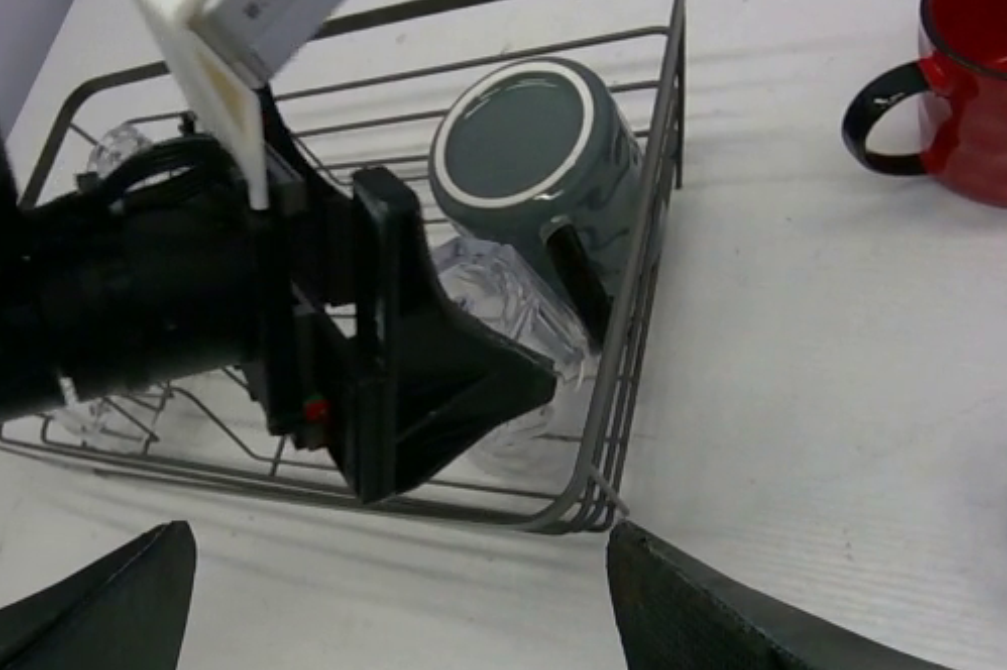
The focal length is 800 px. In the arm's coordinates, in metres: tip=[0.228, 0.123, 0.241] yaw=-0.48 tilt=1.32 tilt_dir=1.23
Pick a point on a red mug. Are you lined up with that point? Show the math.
Red mug: at (973, 73)
Going straight down, the gripper lands at: (670, 640)
Error right in the image: about 0.143 m
Error up in the image: about 0.173 m
Image right, in the arm's axes = (cos(yaw), sin(yaw)) = (cos(-0.48), sin(-0.48)) = (0.887, -0.462)
Image up, in the arm's axes = (-sin(yaw), cos(yaw)) = (0.462, 0.887)
Move = error right * image right + error up * image up = 0.143 * (0.887, -0.462) + 0.173 * (0.462, 0.887) = (0.207, 0.087) m
Target = tip + move = (0.228, 0.123) + (0.207, 0.087) = (0.435, 0.210) m
Distance to move = sqrt(0.207^2 + 0.087^2) = 0.225 m
Lined up (within 0.02 m)? 0.225 >= 0.02, so no
